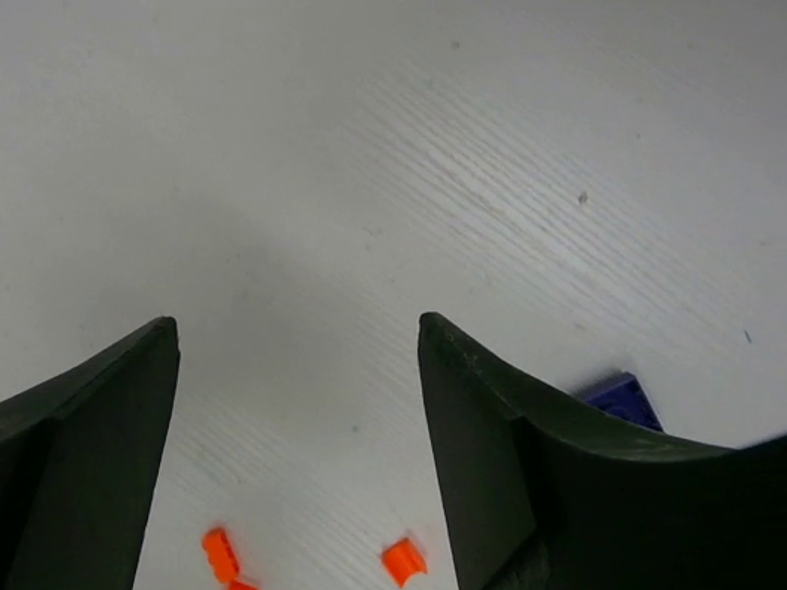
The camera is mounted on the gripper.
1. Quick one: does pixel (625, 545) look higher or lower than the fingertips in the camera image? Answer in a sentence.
Pixel (625, 545) is lower in the camera image.
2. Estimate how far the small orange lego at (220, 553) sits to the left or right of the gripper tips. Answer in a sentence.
With respect to the gripper tips, the lateral displacement of the small orange lego at (220, 553) is 4.4 cm left.
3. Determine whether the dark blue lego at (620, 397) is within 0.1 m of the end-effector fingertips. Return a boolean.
false
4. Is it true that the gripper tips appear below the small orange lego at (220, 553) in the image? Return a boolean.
False.
